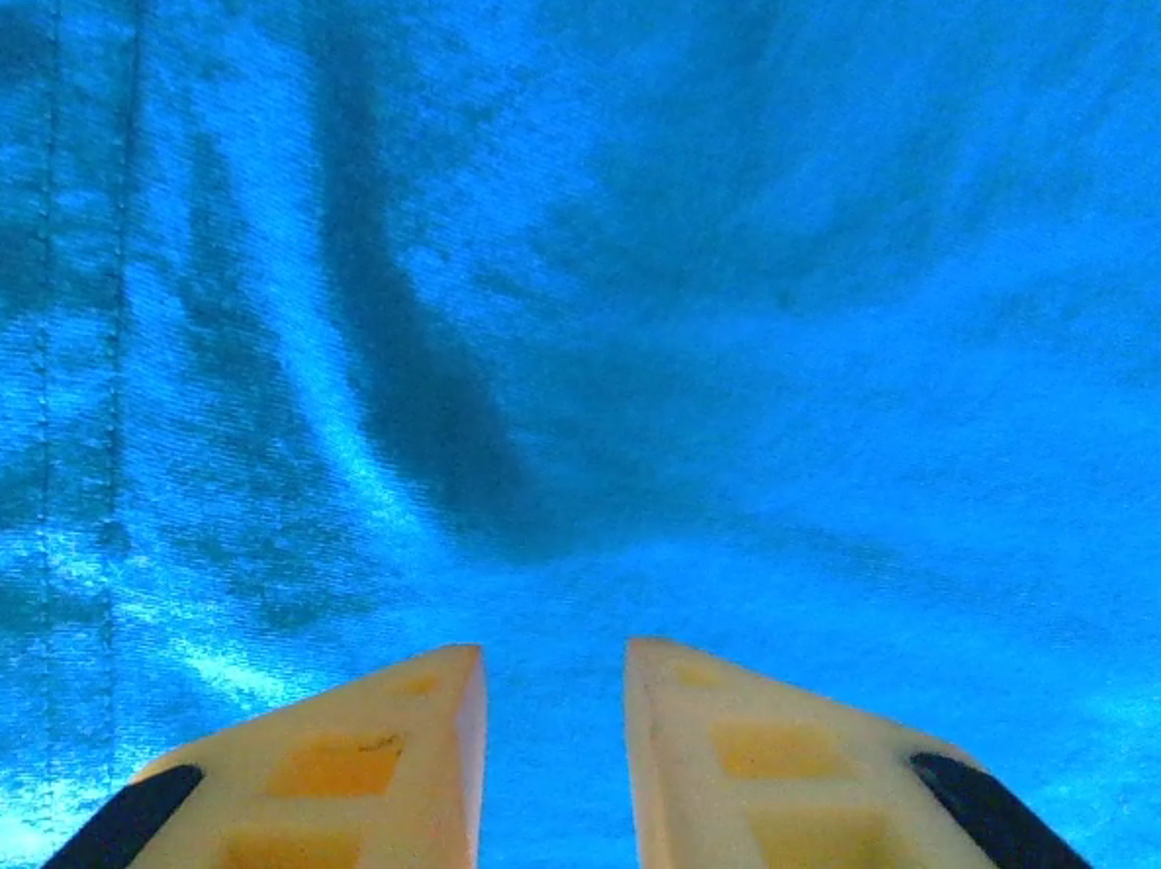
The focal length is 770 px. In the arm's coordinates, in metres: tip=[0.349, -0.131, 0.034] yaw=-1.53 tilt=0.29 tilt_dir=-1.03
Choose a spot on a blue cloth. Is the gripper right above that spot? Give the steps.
Blue cloth: at (541, 296)
Where the gripper would land: (522, 601)
Offset right in the picture ≈ 0.003 m
Offset up in the picture ≈ 0.045 m
Picture right, in the arm's axes = (cos(yaw), sin(yaw)) = (cos(-1.53), sin(-1.53)) = (0.041, -0.999)
Picture up, in the arm's axes = (-sin(yaw), cos(yaw)) = (0.999, 0.041)
Move = offset right × picture right + offset up × picture up = 0.003 × (0.041, -0.999) + 0.045 × (0.999, 0.041) = (0.045, -0.001) m
New position = tip + move = (0.349, -0.131) + (0.045, -0.001) = (0.394, -0.132) m
Distance to move = √(0.045² + (-0.001)²) = 0.045 m
Lined up (within 0.02 m)? 0.045 ≥ 0.02, so no
